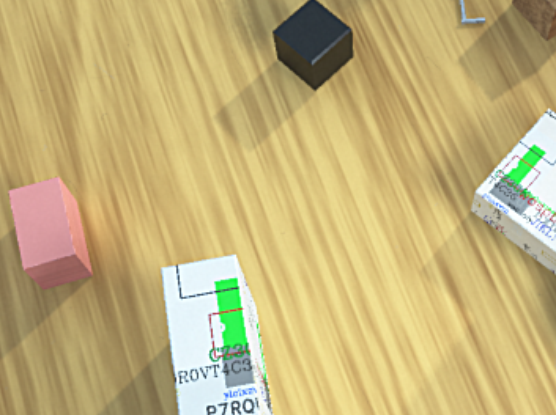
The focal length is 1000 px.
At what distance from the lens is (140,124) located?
0.634m

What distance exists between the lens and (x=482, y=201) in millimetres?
567

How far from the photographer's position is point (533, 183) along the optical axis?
1.843 ft

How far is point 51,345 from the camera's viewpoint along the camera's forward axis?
583 mm

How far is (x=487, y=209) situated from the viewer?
0.571 m

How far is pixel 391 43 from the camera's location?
64.1cm
